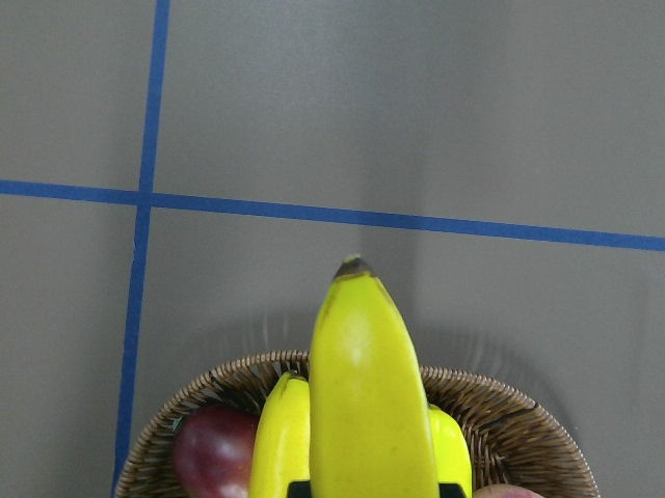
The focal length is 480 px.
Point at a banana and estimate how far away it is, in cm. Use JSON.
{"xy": [370, 445], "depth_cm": 13.3}
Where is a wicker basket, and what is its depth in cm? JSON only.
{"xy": [521, 446], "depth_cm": 33.0}
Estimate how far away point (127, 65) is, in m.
0.346
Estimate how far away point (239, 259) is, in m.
0.348
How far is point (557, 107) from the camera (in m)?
0.352
